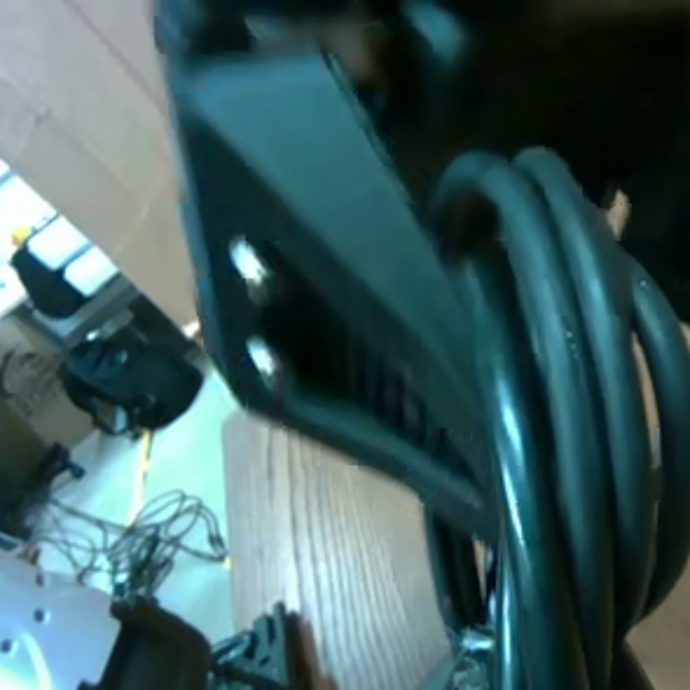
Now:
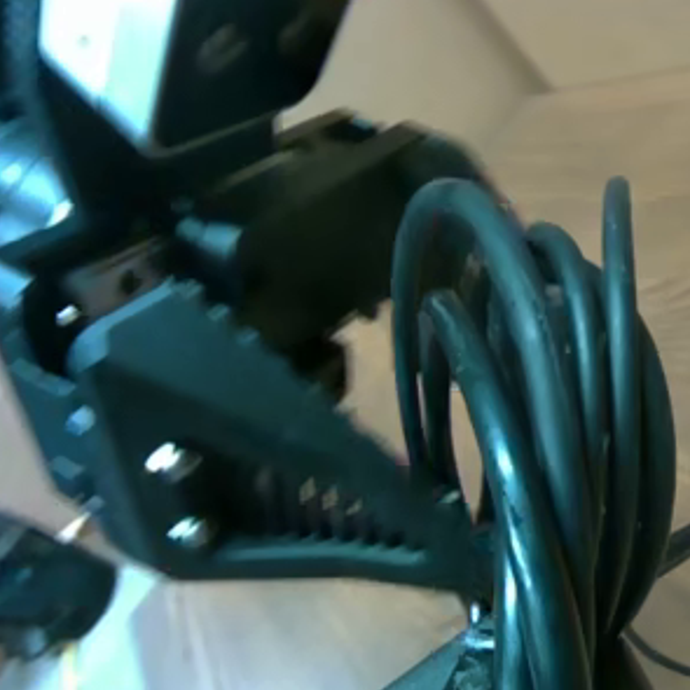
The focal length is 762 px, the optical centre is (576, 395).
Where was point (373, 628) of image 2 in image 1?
hidden
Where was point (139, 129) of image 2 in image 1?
out of view
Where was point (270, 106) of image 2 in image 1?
moved
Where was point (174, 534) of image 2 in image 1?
moved
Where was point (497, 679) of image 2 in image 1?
on the gripper
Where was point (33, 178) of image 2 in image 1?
out of view
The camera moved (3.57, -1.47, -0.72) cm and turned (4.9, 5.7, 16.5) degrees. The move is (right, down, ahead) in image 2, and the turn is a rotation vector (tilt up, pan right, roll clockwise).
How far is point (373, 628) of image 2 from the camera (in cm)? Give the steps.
Same point in image 1: hidden, so can't triangulate
Estimated depth ≈ 56.0 cm
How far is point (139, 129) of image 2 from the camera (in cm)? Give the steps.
Same point in image 1: out of view, so can't triangulate
Estimated depth ≈ 12.1 cm
